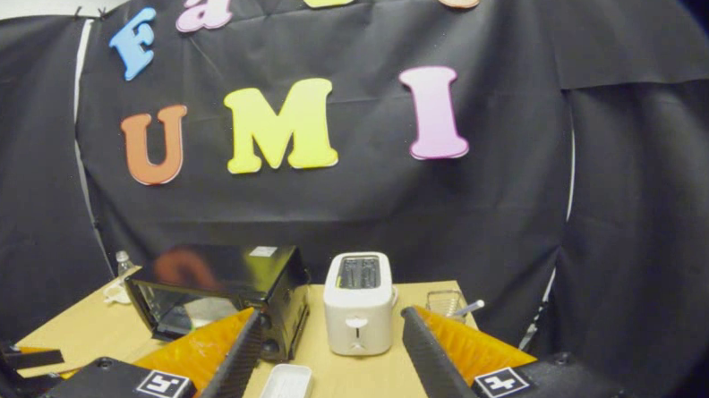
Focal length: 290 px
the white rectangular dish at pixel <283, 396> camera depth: 0.352 meters.
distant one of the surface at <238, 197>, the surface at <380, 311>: The surface at <238, 197>.
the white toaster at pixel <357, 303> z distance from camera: 0.448 meters.
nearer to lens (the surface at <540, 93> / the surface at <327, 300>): The surface at <327, 300>.
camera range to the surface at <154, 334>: 0.452 meters.
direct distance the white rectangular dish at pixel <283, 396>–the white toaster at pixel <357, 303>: 0.226 meters.
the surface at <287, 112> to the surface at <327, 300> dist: 0.625 meters.
